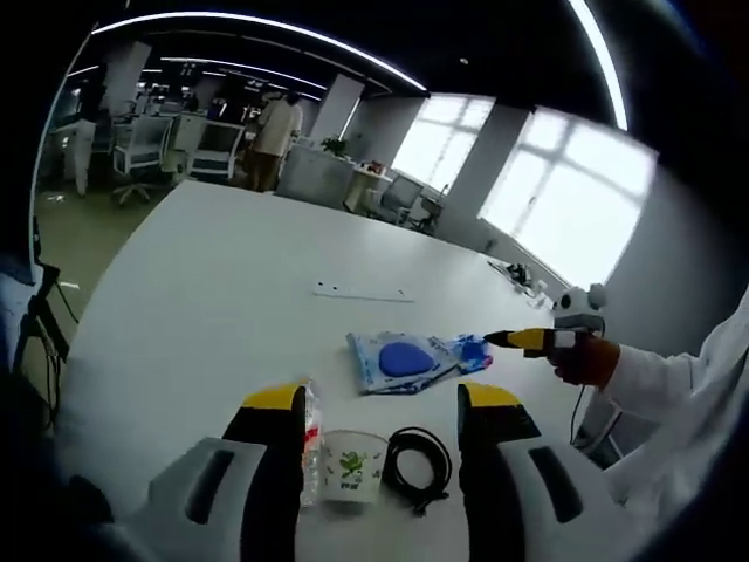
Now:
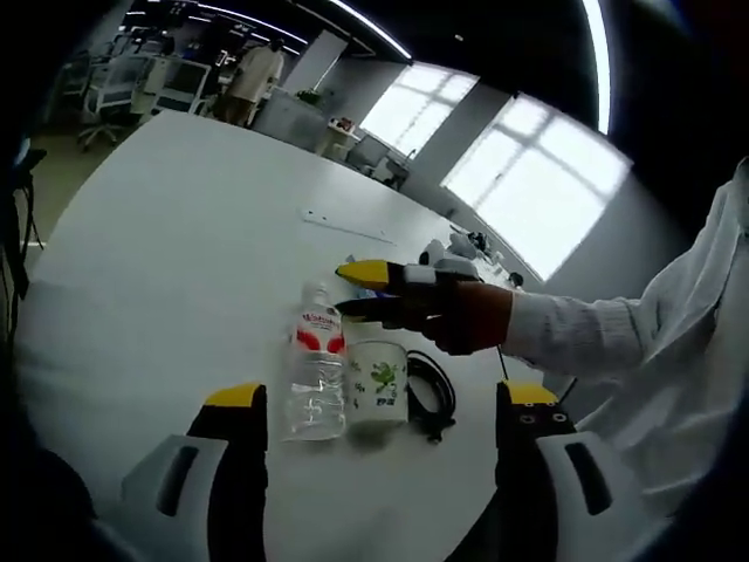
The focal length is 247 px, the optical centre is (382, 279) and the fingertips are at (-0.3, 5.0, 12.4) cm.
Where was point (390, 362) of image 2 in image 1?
[359, 451]
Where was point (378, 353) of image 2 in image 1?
[349, 442]
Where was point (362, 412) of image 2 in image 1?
[329, 492]
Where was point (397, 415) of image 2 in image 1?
[361, 497]
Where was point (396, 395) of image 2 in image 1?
[361, 481]
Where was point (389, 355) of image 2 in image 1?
[359, 445]
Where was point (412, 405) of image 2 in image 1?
[394, 484]
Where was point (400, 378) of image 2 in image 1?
[370, 465]
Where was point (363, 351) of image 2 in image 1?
[336, 439]
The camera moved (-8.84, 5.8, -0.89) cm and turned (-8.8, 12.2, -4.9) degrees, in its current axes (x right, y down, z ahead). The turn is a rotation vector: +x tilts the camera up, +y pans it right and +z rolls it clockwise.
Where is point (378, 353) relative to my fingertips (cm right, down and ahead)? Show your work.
Same point in image 1: (349, 442)
Lens distortion: too large to triangulate
Depth by eye ≈ 23.0 cm
Right of the camera ≈ -0.4 cm
Down from the camera ≈ 7.1 cm
From the fingertips = (right, down, depth) − fingertips = (-0.4, 7.1, 23.0) − (-0.3, 5.0, 12.4) = (-0.1, 2.1, 10.6) cm
Would the fingertips close on that exact spot? no
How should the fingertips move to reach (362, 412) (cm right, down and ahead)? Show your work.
Same point in image 1: (329, 492)
Lens distortion: too large to triangulate
Depth by eye ≈ 19.4 cm
Right of the camera ≈ -1.8 cm
Down from the camera ≈ 11.7 cm
From the fingertips = (right, down, depth) − fingertips = (-1.8, 11.7, 19.4) − (-0.3, 5.0, 12.4) = (-1.5, 6.7, 7.0) cm
Would the fingertips close on that exact spot? no
